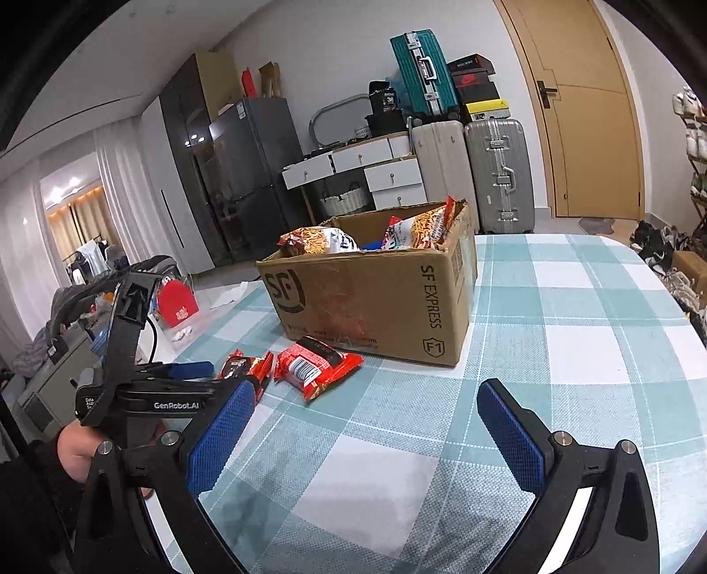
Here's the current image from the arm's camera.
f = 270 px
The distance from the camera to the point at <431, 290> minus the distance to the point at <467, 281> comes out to -2.2 inches.
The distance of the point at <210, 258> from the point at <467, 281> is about 135.2 inches.
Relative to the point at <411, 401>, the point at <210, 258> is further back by 107.8 inches.
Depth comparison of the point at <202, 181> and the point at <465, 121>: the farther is the point at <202, 181>.
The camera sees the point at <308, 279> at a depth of 10.5 inches.
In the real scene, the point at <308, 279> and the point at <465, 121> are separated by 70.5 inches, point to point.
